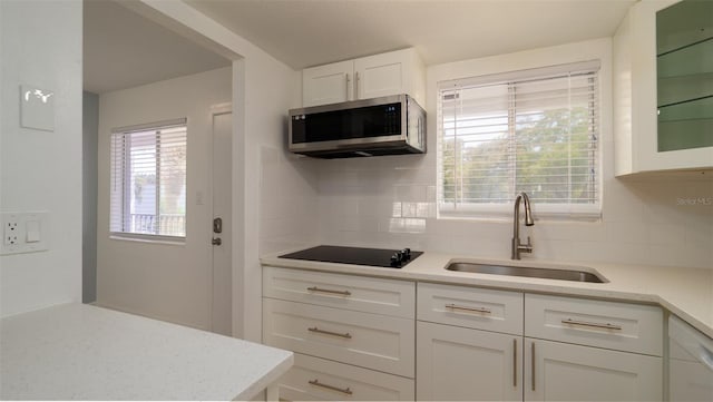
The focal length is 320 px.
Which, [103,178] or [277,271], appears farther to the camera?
[103,178]

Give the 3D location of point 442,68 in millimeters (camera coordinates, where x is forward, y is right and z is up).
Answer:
(2182, 590, 907)

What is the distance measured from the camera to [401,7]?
1.54 meters

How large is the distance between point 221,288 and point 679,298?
270 cm

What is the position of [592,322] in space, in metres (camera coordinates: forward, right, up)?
(1.29, 0.96, -0.49)

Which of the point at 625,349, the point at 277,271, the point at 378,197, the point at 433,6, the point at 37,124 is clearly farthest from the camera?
the point at 378,197

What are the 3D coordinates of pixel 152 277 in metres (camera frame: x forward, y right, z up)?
(2.94, -1.88, -0.71)

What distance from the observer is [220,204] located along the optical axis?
8.58 ft

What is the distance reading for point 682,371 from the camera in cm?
106

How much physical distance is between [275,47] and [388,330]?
1.77m

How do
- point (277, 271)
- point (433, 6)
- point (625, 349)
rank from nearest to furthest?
point (625, 349), point (433, 6), point (277, 271)

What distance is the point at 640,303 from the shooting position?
48.7 inches

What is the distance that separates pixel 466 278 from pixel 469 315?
0.18m

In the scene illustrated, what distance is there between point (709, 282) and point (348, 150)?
6.03 feet

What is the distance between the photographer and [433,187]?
2.20m

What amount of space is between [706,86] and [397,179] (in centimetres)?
154

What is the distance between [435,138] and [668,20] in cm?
120

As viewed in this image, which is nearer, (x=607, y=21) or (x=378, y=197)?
(x=607, y=21)

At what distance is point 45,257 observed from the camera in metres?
0.99

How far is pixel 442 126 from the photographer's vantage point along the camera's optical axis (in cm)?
222

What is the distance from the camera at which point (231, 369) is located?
2.09 feet

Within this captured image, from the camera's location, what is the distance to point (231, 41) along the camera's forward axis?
1.78m
